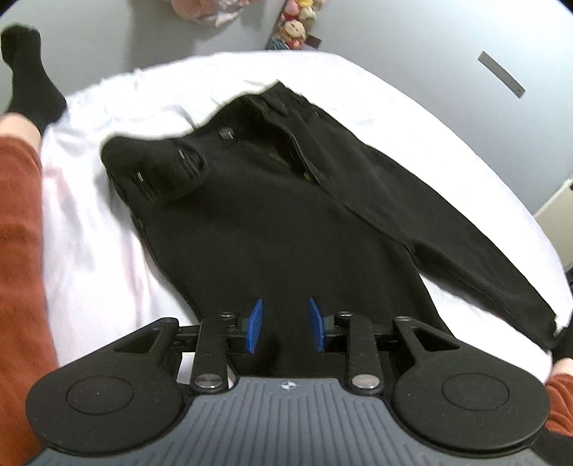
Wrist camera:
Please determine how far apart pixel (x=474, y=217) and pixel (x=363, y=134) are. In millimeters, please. 316 mm
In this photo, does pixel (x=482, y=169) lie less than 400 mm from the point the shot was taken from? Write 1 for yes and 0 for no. 0
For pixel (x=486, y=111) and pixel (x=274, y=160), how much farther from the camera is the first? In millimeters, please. 1038 mm
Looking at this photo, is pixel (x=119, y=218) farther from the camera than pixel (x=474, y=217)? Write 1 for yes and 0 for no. 0
